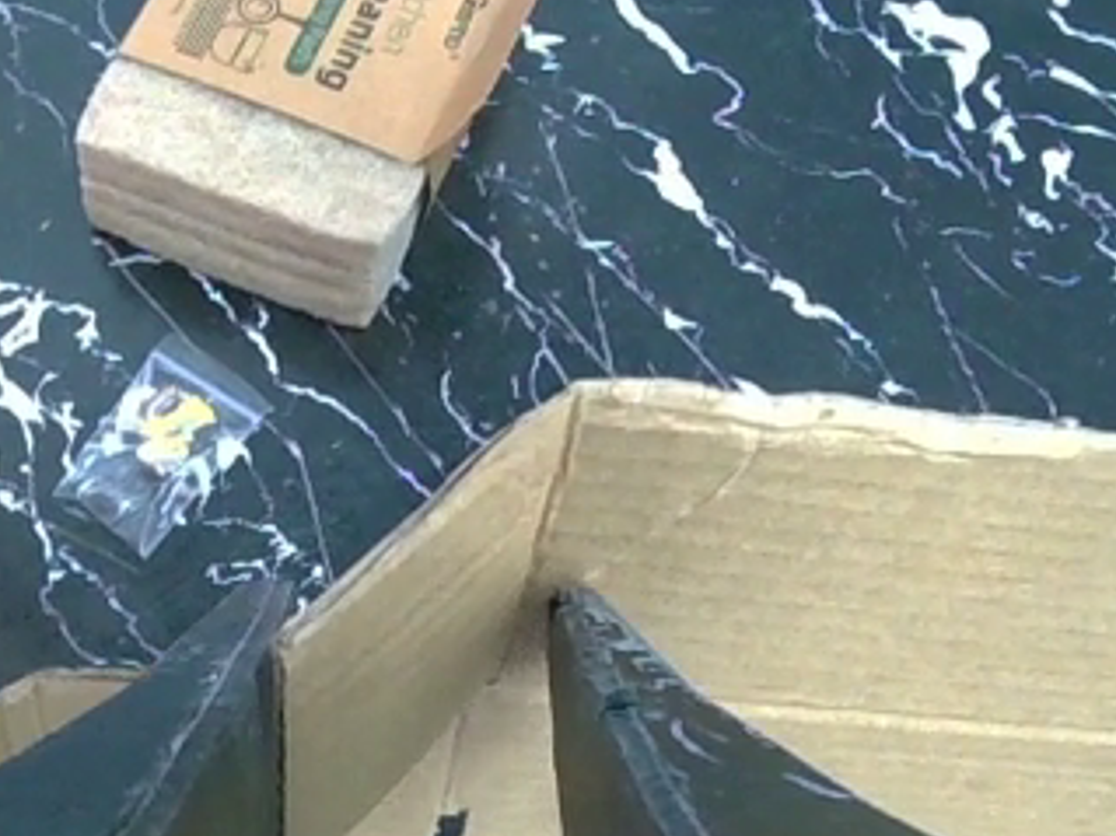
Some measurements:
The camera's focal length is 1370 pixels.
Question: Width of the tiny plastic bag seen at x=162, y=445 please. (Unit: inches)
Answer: approx. 1.5 inches

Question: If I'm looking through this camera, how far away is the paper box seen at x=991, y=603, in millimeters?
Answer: approx. 145 millimeters

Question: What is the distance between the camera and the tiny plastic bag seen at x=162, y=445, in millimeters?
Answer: approx. 399 millimeters

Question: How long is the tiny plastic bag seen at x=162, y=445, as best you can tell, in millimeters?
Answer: approx. 57 millimeters

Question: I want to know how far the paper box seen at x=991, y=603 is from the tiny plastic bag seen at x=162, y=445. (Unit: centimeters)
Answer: approx. 29.0 centimeters

